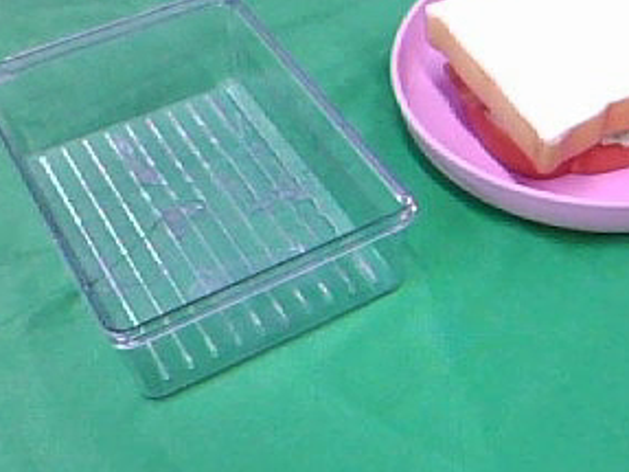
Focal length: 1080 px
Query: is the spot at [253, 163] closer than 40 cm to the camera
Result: no
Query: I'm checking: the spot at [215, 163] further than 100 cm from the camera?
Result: no
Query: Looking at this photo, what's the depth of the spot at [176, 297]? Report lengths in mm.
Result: around 480 mm
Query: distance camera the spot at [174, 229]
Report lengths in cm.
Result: around 51.0 cm
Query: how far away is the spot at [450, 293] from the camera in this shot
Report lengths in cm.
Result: around 46.9 cm
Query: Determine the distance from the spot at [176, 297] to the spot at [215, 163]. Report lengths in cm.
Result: around 8.7 cm
